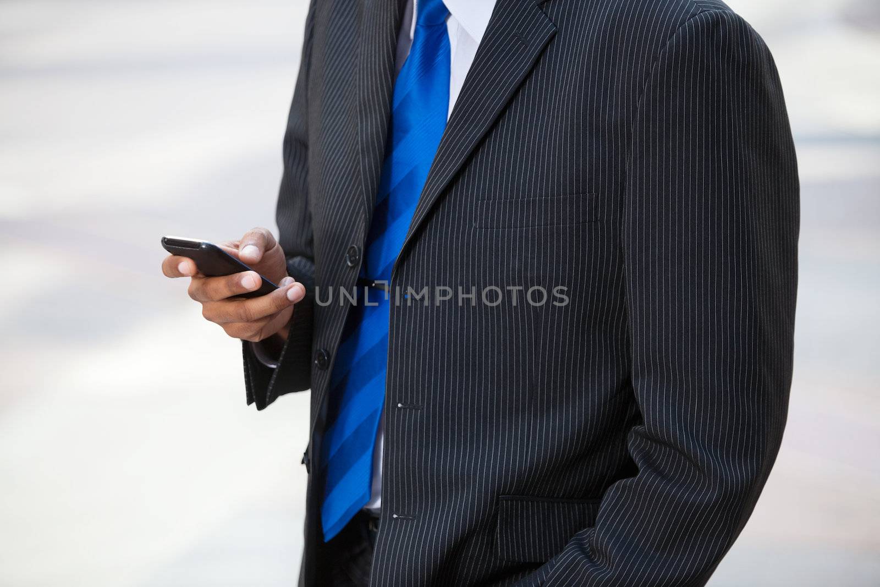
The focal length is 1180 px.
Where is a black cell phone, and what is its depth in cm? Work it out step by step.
Position in the image: (213, 261)
Edges: (162, 237), (274, 290)
Size in pixels = √((274 − 162)² + (290 − 237)²) = 124 px
Physical size ≈ 10.7 cm
Depth = focal length × physical size / size in pixels = 1180 × 10.7 / 124 = 101.8 cm
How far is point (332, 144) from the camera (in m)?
1.143
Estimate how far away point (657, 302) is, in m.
0.909
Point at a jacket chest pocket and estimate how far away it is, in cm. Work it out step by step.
Position in the image: (535, 211)
Edges: (475, 217), (595, 208)
Size in pixels = √((595 − 475)² + (217 − 208)²) = 120 px
Physical size ≈ 9.8 cm
Depth = focal length × physical size / size in pixels = 1180 × 9.8 / 120 = 96.4 cm
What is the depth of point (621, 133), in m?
0.924
